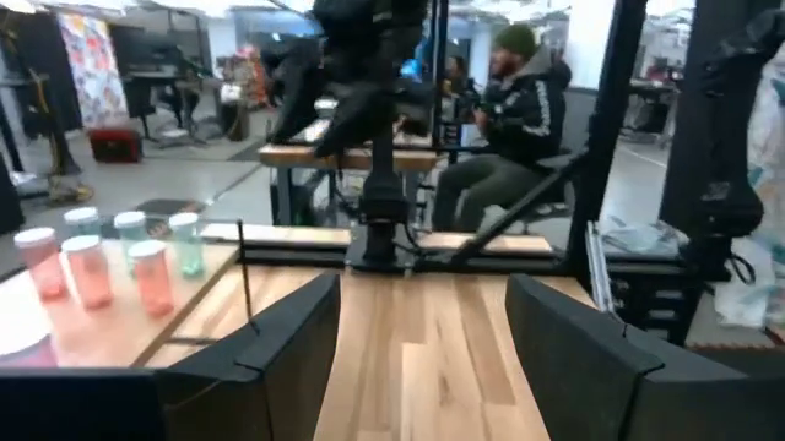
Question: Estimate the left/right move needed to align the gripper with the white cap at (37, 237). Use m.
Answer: Just about 0.316 metres left.

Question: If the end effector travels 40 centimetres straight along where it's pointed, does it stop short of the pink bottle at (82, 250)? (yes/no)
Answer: No.

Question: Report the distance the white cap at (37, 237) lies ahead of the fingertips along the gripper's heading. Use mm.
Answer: Still 213 millimetres.

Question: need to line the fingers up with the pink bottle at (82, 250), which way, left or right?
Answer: Looks like left.

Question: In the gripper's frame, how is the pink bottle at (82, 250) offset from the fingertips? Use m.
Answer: Move the gripper 0.265 metres left, 0.075 metres down and 0.196 metres forward.

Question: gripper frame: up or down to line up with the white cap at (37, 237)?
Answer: To aim directly at the white cap at (37, 237), the end effector must shift, in its own frame, down.

